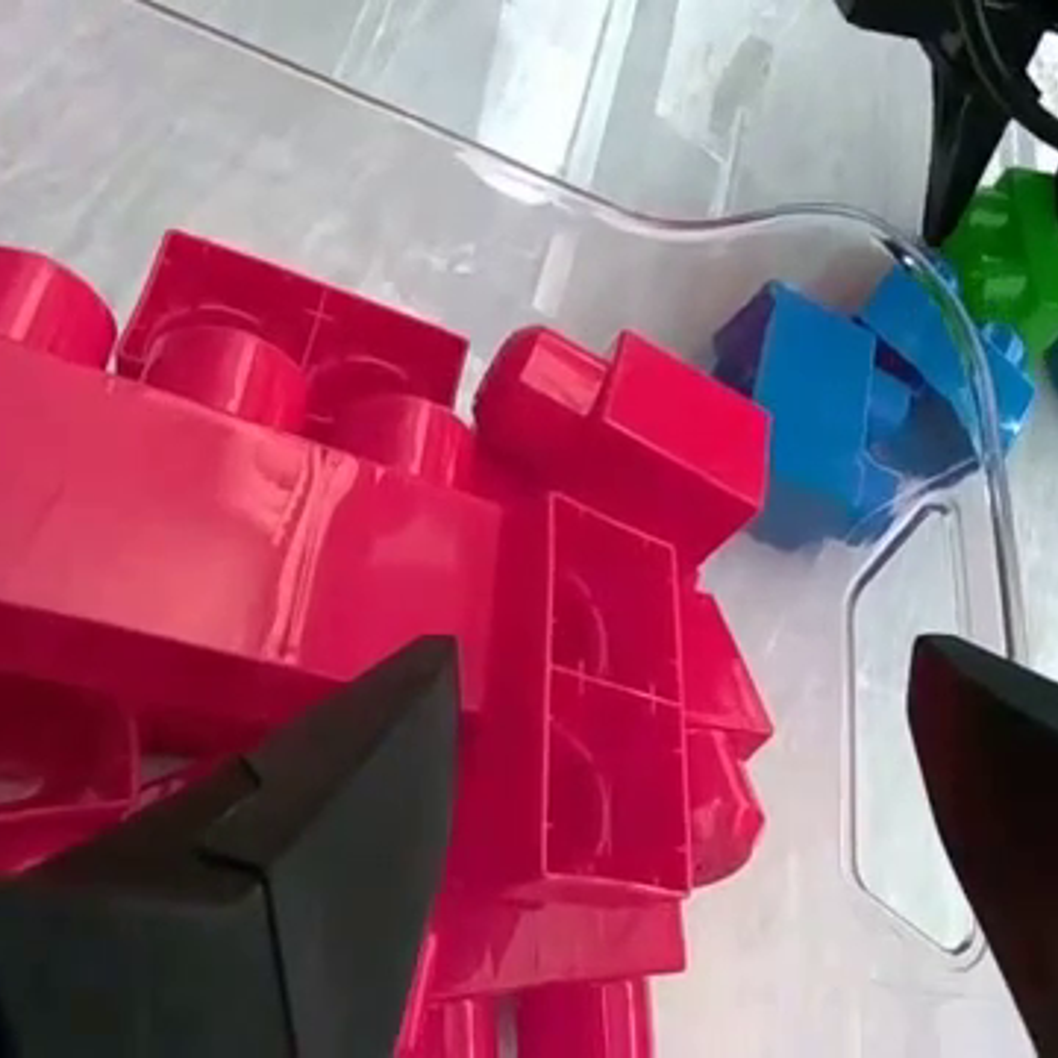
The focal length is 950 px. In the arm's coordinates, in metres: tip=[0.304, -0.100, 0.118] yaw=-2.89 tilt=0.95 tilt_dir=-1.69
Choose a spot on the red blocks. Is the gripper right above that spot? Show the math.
Red blocks: at (177, 559)
Where the gripper would land: (536, 775)
Gap right in the image ≈ -0.055 m
Gap up in the image ≈ 0.024 m
Image right, in the arm's axes = (cos(yaw), sin(yaw)) = (cos(-2.89), sin(-2.89)) = (-0.969, -0.249)
Image up, in the arm's axes = (-sin(yaw), cos(yaw)) = (0.249, -0.969)
Move = gap right × image right + gap up × image up = -0.055 × (-0.969, -0.249) + 0.024 × (0.249, -0.969) = (0.059, -0.010) m
Target = tip + move = (0.304, -0.100) + (0.059, -0.010) = (0.363, -0.110) m
Length of the move = √(0.059² + (-0.010)²) = 0.060 m
Lined up (within 0.02 m)? 0.060 ≥ 0.02, so no
